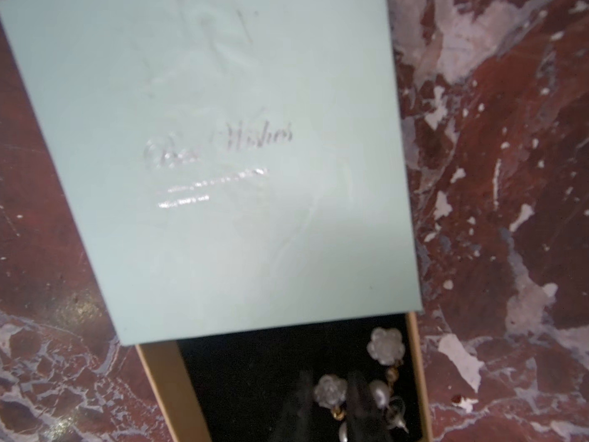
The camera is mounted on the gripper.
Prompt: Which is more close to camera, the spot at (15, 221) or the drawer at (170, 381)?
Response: The drawer at (170, 381).

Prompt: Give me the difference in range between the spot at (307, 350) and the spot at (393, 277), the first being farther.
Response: 1.1 inches.

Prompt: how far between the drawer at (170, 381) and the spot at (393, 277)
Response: 3.4 inches.

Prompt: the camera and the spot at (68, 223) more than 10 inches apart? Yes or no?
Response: No.

